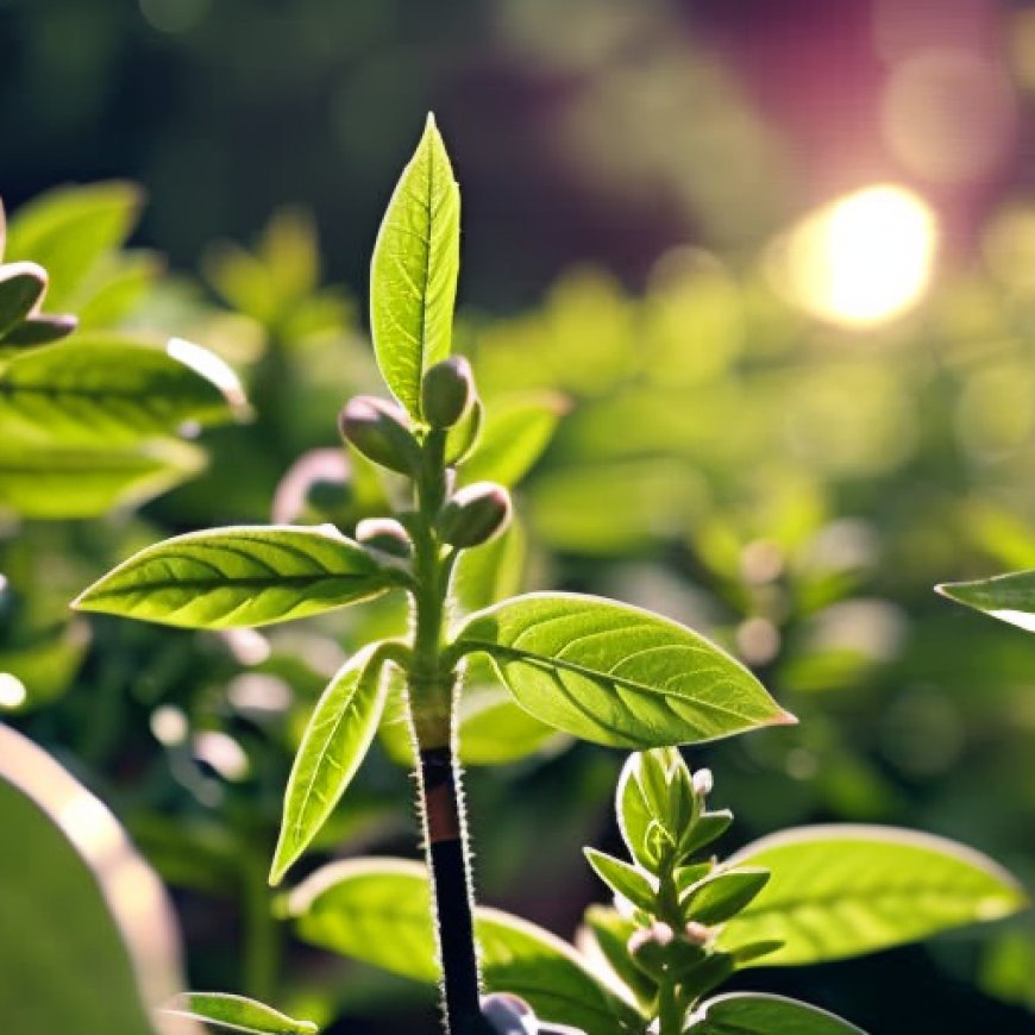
depth reading for the flower bud located at (380, 433)	301mm
range to the small green leaflet located at (616, 672)	304mm
the surface at (202, 597) z distance from camera	306mm
the surface at (444, 520) z distance from camera	299mm
lens-to-surface at (8, 406) distance	378mm
camera depth of the surface at (672, 733)	301mm
3D dist the flower bud located at (380, 433) to the small green leaflet located at (616, 672)	40mm
